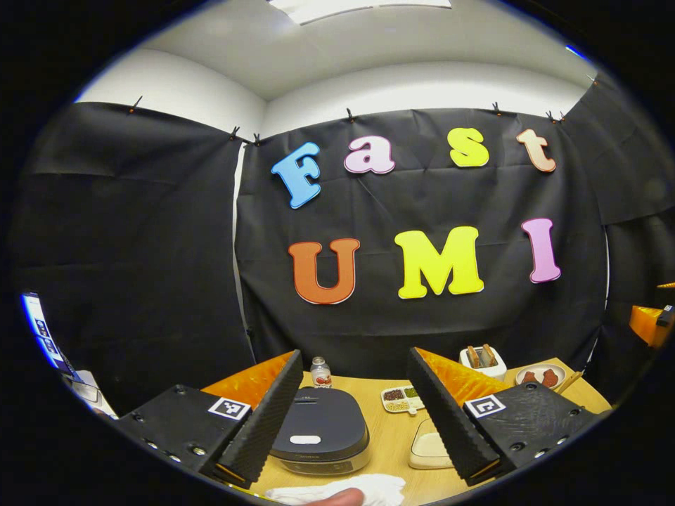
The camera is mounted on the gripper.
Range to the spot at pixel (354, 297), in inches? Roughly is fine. 34
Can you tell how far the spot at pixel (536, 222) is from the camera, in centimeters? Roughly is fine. 61
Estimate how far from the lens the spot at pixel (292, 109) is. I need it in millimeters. 1461
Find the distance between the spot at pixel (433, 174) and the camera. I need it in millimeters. 814
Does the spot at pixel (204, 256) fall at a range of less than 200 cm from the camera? Yes
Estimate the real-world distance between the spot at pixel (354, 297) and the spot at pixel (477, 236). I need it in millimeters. 544
